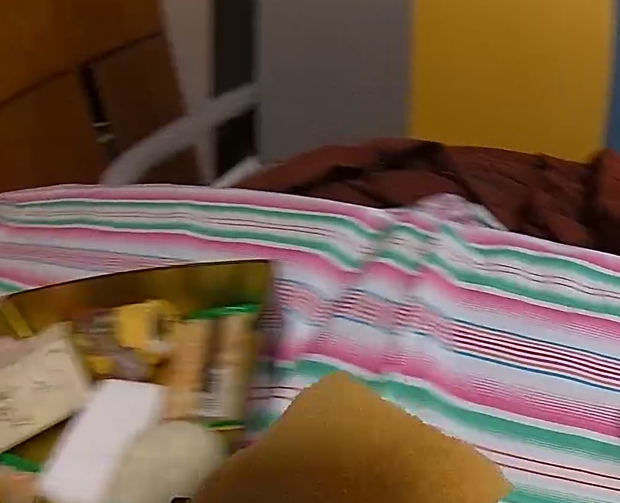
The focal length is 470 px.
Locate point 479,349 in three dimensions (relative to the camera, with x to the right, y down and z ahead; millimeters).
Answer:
(120, 65, 314)

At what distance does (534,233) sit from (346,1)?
0.63 metres

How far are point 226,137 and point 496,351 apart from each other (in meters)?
1.09

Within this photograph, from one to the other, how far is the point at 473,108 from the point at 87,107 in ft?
3.34

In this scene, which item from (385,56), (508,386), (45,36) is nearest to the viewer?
(508,386)

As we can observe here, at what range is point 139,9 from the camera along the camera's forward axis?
1.32 metres

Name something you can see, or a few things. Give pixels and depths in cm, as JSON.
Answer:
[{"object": "striped tablecloth", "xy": [561, 334], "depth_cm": 31.7}, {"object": "gold tray", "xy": [147, 292], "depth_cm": 36.5}]

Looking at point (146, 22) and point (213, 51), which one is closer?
point (213, 51)

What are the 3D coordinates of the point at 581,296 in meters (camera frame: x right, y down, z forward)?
(0.226, 0.025, 0.349)

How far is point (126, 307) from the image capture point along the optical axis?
329 mm

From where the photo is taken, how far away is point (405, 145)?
0.68 m

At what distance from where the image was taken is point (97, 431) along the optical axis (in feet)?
0.87

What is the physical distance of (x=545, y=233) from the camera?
2.048 ft

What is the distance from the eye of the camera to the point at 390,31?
2.939 ft

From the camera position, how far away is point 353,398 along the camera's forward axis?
126mm

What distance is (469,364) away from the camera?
0.30 m

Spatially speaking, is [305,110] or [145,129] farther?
[145,129]

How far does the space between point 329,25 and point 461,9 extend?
0.920 ft
